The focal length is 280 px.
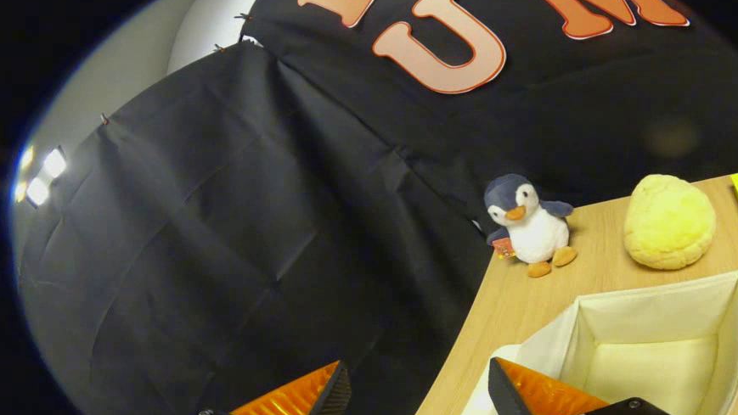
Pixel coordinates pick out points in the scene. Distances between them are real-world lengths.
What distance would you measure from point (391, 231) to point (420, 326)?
0.43 meters

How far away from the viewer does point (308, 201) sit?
2.840ft

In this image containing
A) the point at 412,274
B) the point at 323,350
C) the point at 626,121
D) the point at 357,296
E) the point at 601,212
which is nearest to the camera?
the point at 626,121

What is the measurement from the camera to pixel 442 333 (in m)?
0.97

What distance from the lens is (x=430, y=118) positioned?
31.43 inches

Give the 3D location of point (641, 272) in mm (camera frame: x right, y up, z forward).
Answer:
(449, -102, 283)

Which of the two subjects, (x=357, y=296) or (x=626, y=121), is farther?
(x=357, y=296)

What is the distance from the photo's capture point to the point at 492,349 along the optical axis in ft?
1.43

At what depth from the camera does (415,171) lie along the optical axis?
0.95 meters

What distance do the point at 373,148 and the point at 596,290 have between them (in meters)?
0.83

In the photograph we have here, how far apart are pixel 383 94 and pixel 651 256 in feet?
2.80

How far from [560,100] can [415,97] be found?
416mm

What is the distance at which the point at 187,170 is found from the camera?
2.338ft

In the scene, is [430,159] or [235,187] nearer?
[235,187]

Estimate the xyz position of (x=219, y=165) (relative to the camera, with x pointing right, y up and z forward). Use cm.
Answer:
(-46.6, 16.8, 77.3)

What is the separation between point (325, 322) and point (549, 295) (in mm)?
633

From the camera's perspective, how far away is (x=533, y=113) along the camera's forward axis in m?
0.56

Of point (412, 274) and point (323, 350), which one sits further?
point (412, 274)

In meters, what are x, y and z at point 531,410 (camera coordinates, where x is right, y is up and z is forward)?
(0.057, -0.084, 0.062)

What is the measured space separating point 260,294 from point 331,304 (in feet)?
0.74

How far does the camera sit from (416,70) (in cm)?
68.3

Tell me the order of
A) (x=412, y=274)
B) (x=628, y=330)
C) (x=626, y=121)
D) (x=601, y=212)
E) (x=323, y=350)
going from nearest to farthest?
(x=628, y=330) → (x=626, y=121) → (x=601, y=212) → (x=323, y=350) → (x=412, y=274)

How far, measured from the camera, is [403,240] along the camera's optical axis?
971mm
